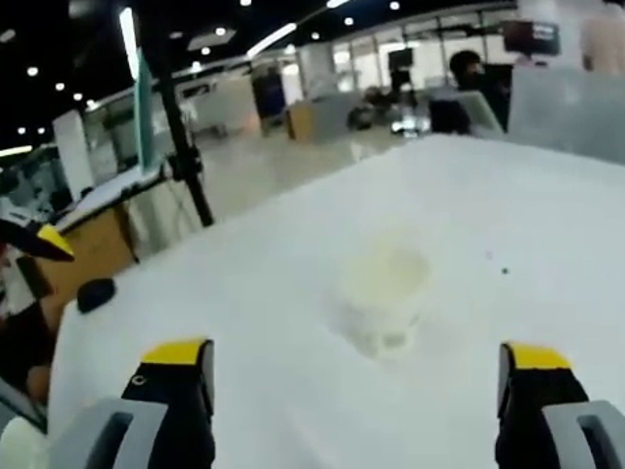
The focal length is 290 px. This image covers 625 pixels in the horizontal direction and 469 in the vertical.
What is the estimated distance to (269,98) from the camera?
5122 mm

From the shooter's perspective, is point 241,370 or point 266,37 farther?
point 266,37

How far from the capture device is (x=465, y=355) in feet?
0.673

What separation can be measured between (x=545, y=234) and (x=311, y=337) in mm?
337

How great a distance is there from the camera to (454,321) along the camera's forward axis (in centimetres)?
24.2

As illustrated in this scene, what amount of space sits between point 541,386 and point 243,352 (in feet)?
0.870

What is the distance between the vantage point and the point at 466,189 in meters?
0.483

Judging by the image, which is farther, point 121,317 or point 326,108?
point 326,108

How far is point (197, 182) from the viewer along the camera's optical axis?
672 mm

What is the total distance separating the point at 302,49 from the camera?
4.748m

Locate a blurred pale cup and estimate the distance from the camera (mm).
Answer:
(379,295), 197 mm

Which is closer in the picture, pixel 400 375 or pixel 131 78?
pixel 400 375

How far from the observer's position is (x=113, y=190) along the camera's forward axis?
19.25 inches

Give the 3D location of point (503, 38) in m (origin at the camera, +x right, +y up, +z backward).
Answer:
(1.647, 1.757, -1.707)

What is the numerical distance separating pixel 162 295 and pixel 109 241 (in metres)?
1.623

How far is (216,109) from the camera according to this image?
5123 millimetres

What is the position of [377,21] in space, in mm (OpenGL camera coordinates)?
(1114, 4140, -4381)

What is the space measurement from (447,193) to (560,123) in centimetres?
51.2
